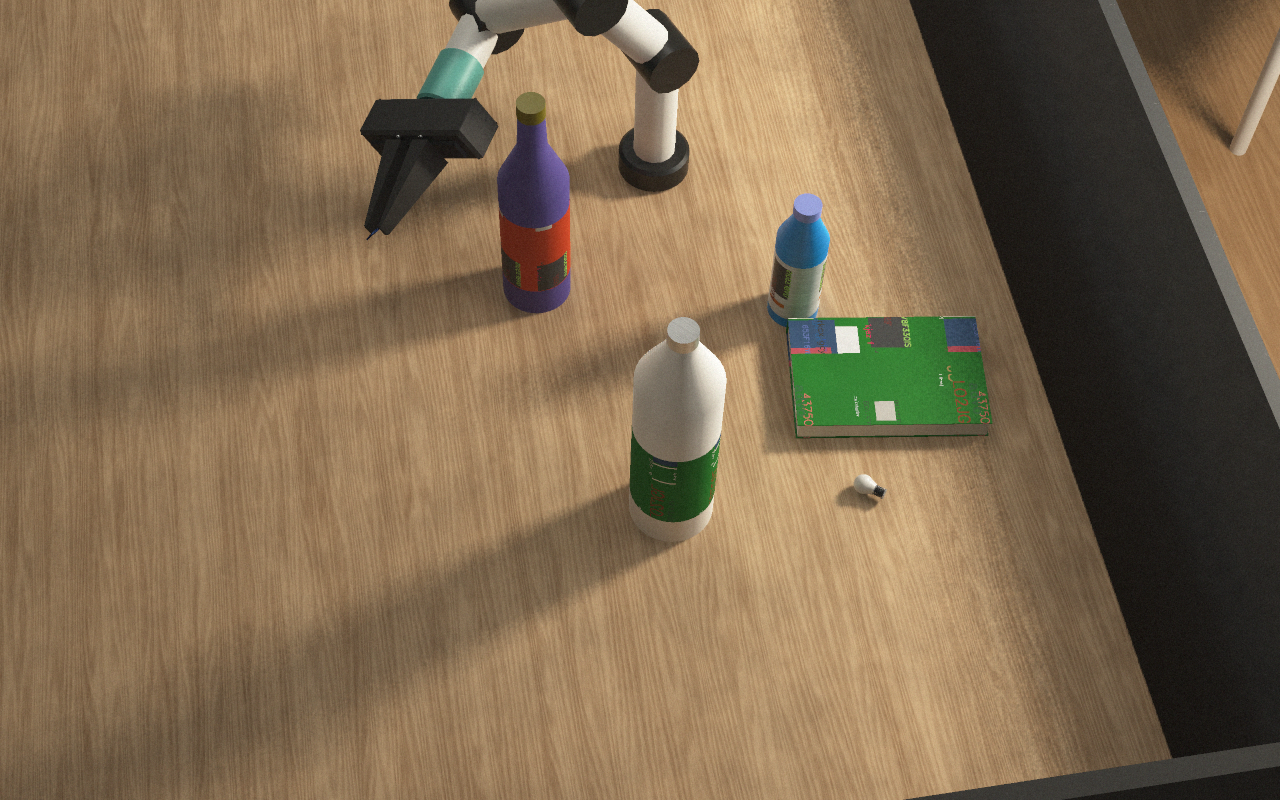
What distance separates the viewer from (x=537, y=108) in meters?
1.893

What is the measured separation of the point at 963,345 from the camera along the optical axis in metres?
2.083

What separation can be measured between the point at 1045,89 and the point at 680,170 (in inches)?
18.94

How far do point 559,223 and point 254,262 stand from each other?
381mm

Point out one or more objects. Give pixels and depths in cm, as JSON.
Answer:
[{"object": "bottle", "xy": [534, 215], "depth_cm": 198.3}]

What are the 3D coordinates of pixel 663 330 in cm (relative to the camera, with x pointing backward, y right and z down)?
(-211.6, 2.6, -7.7)

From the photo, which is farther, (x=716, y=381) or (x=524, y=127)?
(x=524, y=127)

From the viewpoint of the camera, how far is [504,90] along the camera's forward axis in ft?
7.587

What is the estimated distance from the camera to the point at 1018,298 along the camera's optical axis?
2.539 metres

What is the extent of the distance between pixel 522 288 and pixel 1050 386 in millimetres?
761

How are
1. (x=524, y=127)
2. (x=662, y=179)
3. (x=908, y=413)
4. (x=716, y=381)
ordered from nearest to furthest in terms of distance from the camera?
(x=716, y=381) → (x=524, y=127) → (x=908, y=413) → (x=662, y=179)

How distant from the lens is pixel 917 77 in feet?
7.681

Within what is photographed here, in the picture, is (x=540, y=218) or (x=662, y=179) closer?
(x=540, y=218)

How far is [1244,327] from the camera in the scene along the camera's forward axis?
187.7 cm

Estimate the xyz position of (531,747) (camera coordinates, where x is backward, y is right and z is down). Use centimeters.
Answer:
(-183.4, -10.5, 33.6)

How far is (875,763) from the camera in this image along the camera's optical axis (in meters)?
1.833

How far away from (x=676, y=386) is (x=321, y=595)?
44.4cm

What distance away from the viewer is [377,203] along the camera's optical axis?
207.5 cm
